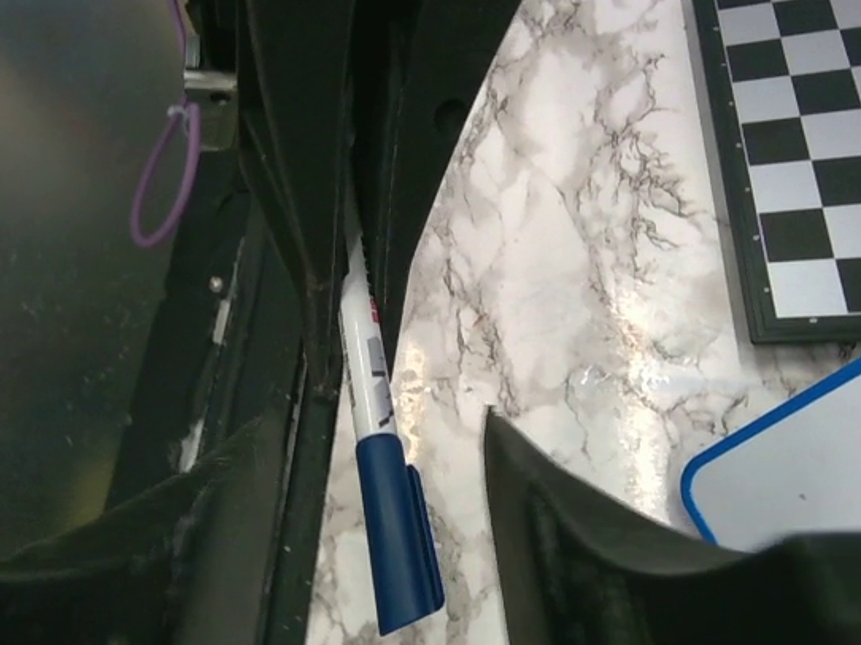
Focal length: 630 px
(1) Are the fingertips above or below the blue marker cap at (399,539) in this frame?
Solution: above
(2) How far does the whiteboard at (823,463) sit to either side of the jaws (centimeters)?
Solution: 18.9 cm right
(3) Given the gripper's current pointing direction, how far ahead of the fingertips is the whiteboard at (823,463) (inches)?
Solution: 2.1 in
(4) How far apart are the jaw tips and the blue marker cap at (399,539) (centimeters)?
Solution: 2.9 cm
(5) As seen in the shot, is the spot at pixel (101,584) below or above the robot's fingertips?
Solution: below
